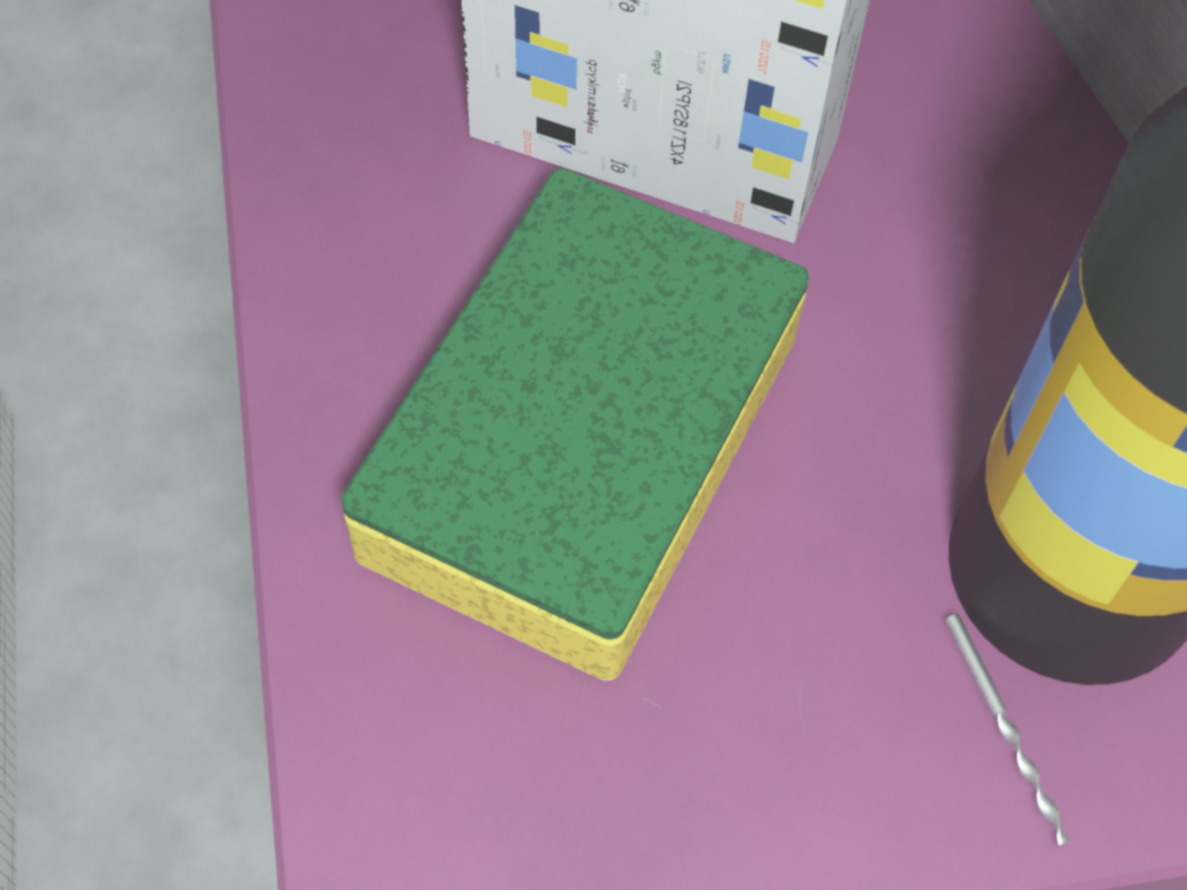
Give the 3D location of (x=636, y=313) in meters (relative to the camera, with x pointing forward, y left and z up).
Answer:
(0.398, -0.010, 0.031)

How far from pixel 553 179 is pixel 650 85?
33 millimetres

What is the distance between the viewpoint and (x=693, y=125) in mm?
421

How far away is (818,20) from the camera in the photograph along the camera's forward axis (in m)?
0.376

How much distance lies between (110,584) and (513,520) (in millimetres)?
808

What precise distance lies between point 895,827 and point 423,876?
103 millimetres

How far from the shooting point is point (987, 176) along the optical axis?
0.459m

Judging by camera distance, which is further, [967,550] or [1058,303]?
[967,550]

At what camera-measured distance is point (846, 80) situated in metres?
0.429

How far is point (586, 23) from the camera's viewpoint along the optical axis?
0.405 meters

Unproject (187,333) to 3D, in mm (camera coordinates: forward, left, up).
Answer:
(1213, 290, 80)

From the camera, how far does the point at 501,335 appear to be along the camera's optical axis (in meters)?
0.394

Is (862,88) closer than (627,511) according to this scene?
No

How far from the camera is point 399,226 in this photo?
44.6 centimetres

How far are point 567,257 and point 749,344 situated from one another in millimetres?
49

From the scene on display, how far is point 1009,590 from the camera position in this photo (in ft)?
1.216

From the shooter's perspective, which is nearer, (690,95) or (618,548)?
(618,548)
